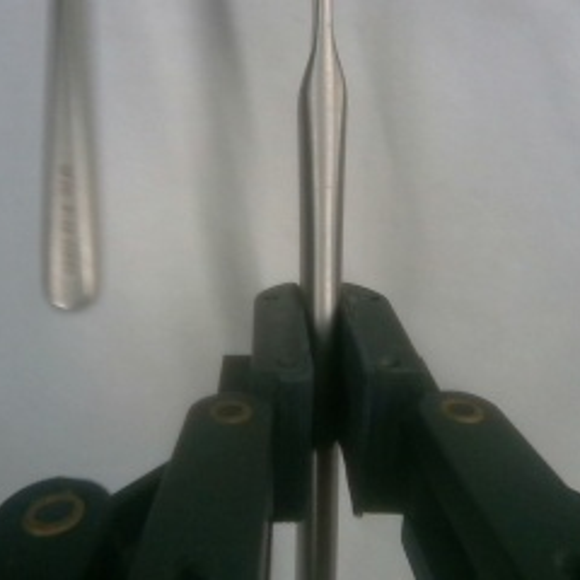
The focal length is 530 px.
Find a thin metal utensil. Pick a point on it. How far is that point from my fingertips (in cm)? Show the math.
Where the fingertips would meet: pixel (311, 321), depth ≈ 11.2 cm
Thin metal utensil: pixel (68, 172), depth ≈ 14.6 cm
Forward = object depth − fingertip depth = 14.6 − 11.2 = 3.4 cm
Right of the fingertips ≈ -6.5 cm
Down from the fingertips ≈ -3.9 cm
Distance = √(forward² + right² + down²) = √(3.4² + (-6.5)² + (-3.9)²) = 8.3 cm
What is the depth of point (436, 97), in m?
0.16
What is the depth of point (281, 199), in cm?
15.0
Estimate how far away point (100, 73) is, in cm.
15.1
